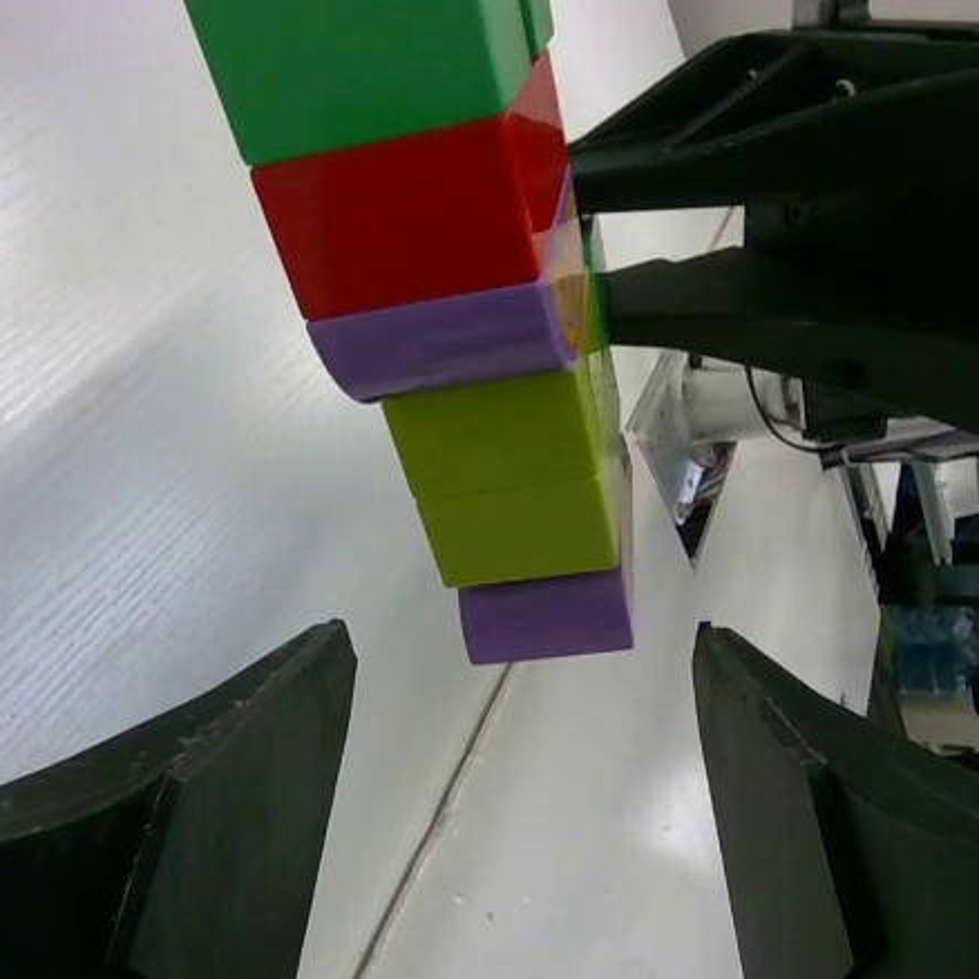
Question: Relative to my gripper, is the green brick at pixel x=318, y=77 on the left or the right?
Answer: Left

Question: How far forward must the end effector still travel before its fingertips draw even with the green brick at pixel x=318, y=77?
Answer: 19 millimeters

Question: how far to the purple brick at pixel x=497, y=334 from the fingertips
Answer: 57 millimeters

